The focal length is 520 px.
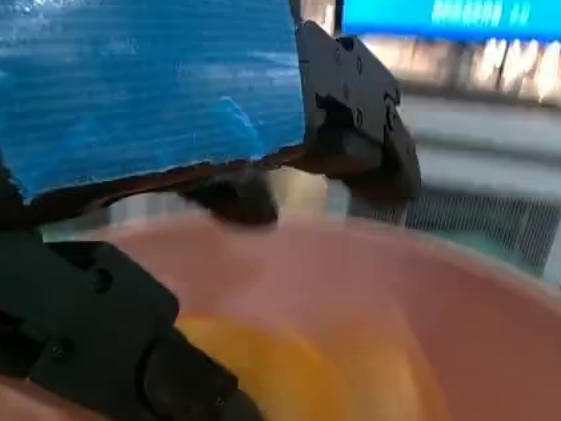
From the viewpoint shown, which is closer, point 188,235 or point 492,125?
point 188,235

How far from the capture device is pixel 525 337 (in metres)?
0.184

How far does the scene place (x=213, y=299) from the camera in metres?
0.220

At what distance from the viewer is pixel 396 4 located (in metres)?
1.075

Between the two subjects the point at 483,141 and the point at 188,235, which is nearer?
the point at 188,235

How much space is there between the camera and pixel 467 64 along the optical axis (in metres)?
1.189

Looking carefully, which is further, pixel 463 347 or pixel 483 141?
pixel 483 141

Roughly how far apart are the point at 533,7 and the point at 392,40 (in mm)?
281

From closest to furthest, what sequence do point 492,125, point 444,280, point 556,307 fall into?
point 556,307, point 444,280, point 492,125

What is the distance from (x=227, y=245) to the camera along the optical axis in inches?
8.68

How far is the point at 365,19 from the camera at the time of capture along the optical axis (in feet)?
3.590

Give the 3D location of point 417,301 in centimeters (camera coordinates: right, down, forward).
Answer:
(5.8, 3.9, 21.7)

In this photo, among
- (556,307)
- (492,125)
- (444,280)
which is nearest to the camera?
(556,307)

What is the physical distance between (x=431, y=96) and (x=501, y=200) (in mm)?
405

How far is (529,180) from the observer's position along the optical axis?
0.965 meters

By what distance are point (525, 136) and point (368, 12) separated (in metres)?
0.409

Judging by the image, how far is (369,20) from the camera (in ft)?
3.588

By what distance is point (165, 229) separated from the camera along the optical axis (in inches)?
8.04

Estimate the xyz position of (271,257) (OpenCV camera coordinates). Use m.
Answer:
(-0.004, 0.021, 0.228)

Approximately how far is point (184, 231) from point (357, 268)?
7.6 cm

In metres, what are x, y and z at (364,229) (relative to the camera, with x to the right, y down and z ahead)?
(0.037, 0.009, 0.228)

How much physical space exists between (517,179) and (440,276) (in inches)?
33.47
